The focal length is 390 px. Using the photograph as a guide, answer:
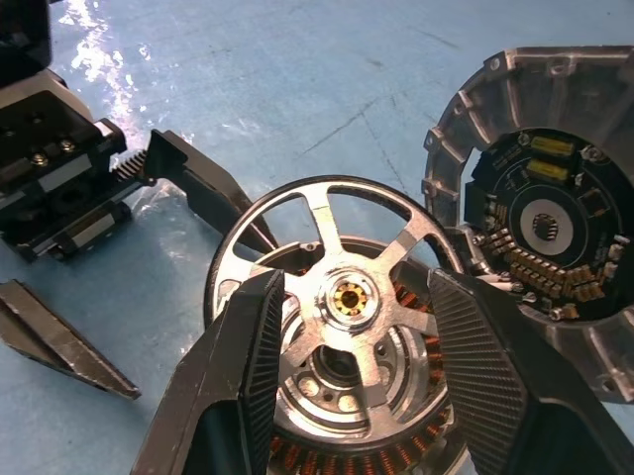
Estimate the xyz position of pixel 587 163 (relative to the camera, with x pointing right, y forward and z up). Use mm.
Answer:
(69, 99, 19)

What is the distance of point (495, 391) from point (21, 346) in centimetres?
14.7

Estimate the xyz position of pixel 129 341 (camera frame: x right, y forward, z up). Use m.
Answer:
(-0.085, 0.178, -0.047)

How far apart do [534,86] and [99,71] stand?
310 mm

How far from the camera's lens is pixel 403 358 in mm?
125

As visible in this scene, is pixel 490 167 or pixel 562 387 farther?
pixel 490 167

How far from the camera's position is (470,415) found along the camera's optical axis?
7.8 centimetres

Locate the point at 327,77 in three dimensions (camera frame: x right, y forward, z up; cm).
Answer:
(1.0, 31.3, 13.1)

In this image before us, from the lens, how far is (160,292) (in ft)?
0.630

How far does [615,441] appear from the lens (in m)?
0.056

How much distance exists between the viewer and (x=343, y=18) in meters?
0.363

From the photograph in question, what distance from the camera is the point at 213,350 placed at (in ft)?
0.226

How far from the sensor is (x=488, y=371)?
0.072 m

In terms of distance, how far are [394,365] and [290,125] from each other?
200 mm

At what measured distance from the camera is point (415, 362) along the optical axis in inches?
4.89

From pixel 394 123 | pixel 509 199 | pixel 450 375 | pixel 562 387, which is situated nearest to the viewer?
pixel 562 387

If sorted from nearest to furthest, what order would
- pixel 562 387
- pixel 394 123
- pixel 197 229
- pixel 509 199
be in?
1. pixel 562 387
2. pixel 509 199
3. pixel 197 229
4. pixel 394 123

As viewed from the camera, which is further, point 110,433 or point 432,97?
point 432,97

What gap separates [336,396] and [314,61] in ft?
0.926

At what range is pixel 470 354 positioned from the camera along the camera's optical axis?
0.260 ft

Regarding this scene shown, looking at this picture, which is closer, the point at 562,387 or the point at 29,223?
the point at 562,387

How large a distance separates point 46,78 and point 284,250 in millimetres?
114

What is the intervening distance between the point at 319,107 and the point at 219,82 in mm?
82
